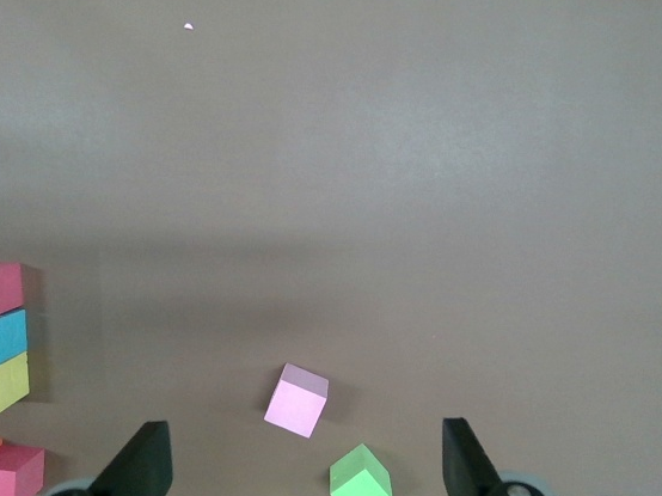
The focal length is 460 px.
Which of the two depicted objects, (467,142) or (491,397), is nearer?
(467,142)

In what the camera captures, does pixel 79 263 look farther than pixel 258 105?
Yes

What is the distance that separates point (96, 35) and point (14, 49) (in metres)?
0.106

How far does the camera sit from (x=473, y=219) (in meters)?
0.591

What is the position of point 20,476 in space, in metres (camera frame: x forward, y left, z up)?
(0.617, 0.417, -0.307)

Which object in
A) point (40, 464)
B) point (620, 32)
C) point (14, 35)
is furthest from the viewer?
point (40, 464)

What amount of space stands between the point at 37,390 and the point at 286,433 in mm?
358

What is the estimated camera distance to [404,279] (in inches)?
23.86

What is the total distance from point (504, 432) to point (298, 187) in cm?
43.9

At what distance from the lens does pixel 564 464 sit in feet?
2.076

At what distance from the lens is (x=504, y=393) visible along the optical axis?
2.041 ft

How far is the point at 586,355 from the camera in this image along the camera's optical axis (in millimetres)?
609

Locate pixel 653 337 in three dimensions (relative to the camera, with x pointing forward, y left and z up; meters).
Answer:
(0.601, -0.429, -0.119)

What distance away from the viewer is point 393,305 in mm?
612

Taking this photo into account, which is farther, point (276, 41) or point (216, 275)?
point (216, 275)

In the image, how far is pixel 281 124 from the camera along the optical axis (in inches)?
23.05

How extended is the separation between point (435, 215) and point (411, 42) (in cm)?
21.4

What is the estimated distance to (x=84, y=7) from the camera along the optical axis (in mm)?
576

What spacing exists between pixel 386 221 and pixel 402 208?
2.6cm

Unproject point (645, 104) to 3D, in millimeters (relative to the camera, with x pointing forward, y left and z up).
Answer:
(559, -387, 176)

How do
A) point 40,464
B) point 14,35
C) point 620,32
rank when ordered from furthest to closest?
point 40,464, point 14,35, point 620,32

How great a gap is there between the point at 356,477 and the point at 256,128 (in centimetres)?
46.4

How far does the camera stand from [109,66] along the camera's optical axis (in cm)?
58.5
